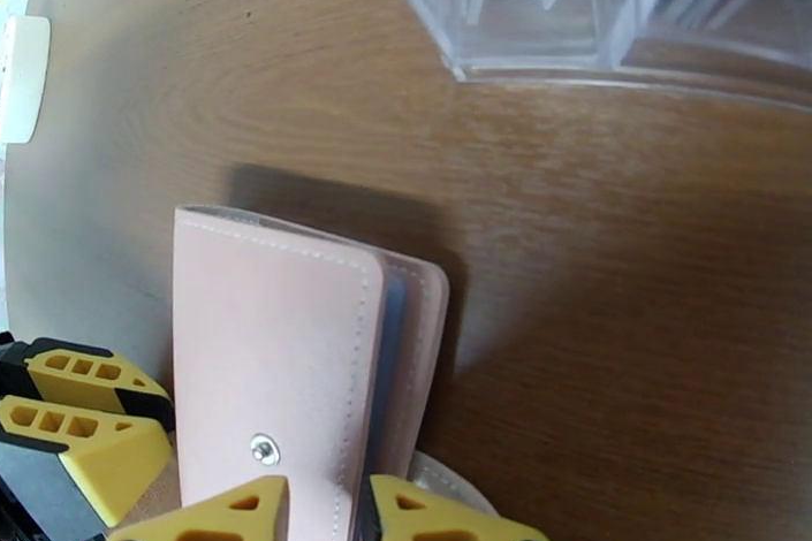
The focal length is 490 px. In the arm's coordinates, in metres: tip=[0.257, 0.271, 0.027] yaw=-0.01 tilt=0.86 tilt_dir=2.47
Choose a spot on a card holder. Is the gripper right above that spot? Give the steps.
Card holder: at (288, 312)
Going straight down, the gripper lands at: (357, 478)
Error right in the image ≈ -0.014 m
Error up in the image ≈ 0.034 m
Image right, in the arm's axes = (cos(yaw), sin(yaw)) = (cos(-0.01), sin(-0.01)) = (1.000, -0.010)
Image up, in the arm's axes = (-sin(yaw), cos(yaw)) = (0.010, 1.000)
Move = error right × image right + error up × image up = -0.014 × (1.000, -0.010) + 0.034 × (0.010, 1.000) = (-0.014, 0.034) m
Goal = tip + move = (0.257, 0.271) + (-0.014, 0.034) = (0.243, 0.305) m
Distance to move = √((-0.014)² + 0.034²) = 0.037 m
Lined up (within 0.02 m)? 0.037 ≥ 0.02, so no
